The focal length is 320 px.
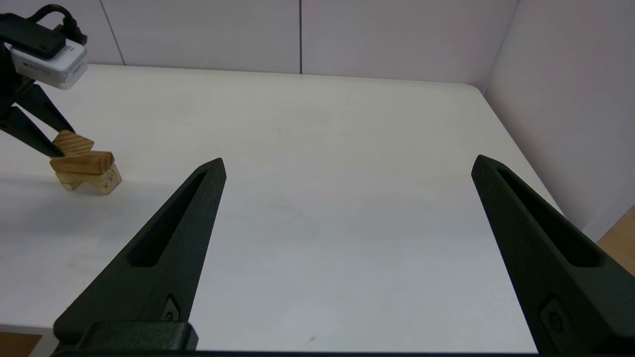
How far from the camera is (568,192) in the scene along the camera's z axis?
450mm

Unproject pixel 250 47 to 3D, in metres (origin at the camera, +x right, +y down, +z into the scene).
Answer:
(-0.143, -0.284, 0.680)

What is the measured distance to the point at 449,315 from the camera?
31.5cm

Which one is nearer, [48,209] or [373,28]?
[48,209]

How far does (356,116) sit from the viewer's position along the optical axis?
1.966 feet

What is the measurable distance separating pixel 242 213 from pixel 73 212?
0.700 feet

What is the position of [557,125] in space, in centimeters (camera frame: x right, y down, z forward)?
(36.3, -8.4, 48.2)

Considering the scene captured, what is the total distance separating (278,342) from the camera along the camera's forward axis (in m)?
0.292

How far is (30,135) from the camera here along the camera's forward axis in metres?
0.350

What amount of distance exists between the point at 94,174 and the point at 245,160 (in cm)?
19.7

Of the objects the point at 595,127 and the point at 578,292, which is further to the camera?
the point at 595,127

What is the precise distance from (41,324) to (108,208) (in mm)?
149

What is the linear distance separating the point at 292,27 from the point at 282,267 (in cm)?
50.6

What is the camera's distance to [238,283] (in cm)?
33.5

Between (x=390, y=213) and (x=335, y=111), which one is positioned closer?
(x=390, y=213)

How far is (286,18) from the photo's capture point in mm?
638

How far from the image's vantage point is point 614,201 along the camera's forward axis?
381 millimetres
